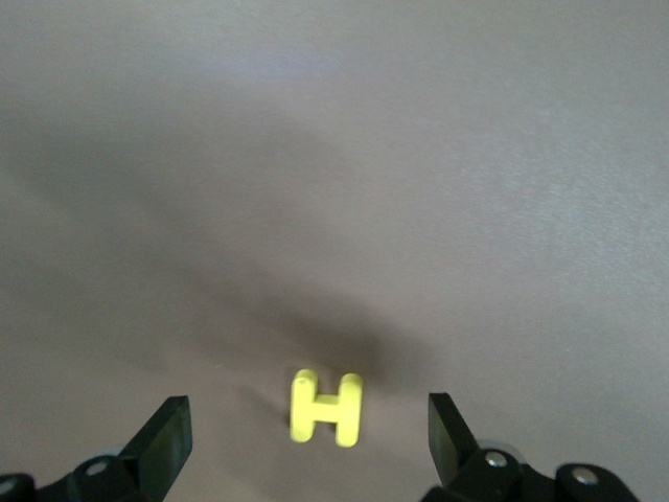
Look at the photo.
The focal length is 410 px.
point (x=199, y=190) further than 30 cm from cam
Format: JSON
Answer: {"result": false}
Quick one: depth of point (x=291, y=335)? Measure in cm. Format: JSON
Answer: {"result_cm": 17.9}
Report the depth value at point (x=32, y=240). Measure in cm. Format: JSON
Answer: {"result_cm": 18.0}
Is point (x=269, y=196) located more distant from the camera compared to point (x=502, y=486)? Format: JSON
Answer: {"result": true}
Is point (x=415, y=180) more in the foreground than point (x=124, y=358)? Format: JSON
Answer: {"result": true}
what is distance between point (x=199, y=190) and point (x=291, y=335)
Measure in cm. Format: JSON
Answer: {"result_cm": 7.3}
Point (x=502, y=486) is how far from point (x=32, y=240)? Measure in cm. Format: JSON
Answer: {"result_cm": 20.5}
